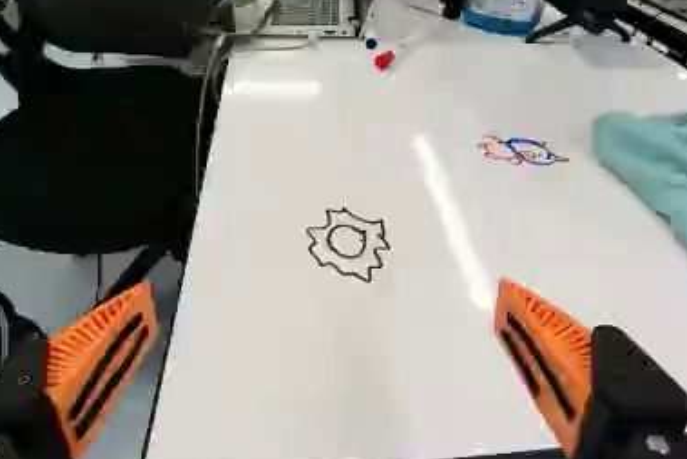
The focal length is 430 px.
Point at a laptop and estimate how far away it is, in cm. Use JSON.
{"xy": [312, 6], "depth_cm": 70.6}
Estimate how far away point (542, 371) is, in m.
0.142
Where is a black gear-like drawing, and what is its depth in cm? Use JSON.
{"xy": [348, 242], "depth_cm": 32.0}
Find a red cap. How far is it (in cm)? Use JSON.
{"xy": [385, 60], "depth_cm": 55.4}
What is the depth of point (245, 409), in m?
0.225
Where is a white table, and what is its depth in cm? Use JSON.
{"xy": [292, 419], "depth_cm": 22.0}
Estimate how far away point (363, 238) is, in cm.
32.3
